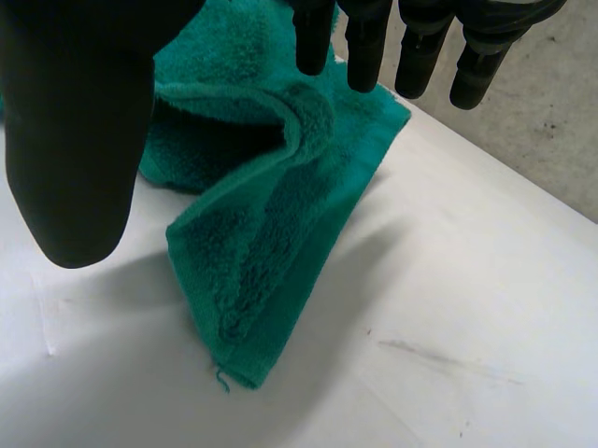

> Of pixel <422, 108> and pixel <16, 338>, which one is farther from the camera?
pixel <422, 108>
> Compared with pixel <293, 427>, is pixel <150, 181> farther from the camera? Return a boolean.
true
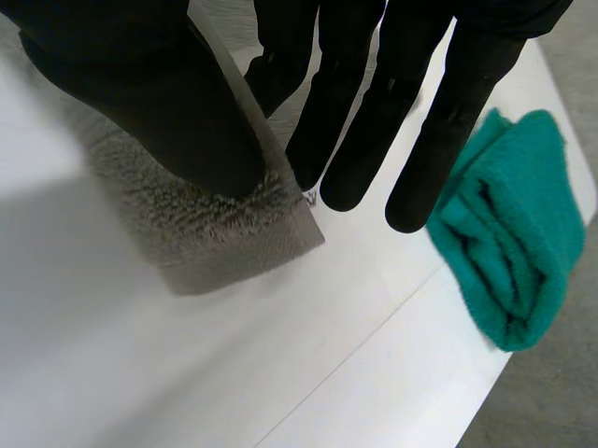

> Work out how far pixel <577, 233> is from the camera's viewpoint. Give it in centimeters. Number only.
40.5
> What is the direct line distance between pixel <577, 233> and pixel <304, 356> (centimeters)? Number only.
35.8
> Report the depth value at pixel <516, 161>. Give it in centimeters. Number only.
32.3
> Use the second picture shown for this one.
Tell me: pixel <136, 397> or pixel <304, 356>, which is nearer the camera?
pixel <136, 397>
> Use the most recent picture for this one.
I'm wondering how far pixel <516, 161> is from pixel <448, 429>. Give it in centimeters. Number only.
23.6
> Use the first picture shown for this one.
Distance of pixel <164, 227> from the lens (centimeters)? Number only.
15.9
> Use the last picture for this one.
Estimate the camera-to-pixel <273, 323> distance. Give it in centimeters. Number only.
23.1
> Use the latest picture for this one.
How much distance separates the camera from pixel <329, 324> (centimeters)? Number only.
25.3
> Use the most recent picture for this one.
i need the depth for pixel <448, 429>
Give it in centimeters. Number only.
29.9
